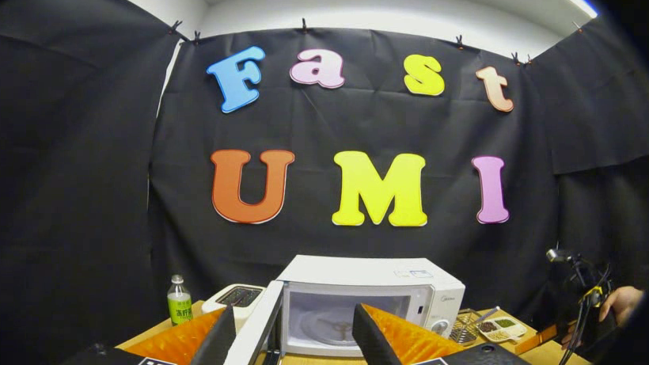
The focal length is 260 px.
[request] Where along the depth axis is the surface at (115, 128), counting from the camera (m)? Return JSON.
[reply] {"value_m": 0.65}
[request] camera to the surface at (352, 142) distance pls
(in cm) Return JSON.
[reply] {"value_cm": 90}
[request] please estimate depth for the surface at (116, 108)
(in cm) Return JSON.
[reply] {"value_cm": 64}
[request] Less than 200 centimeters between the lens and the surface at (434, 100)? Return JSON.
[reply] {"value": true}
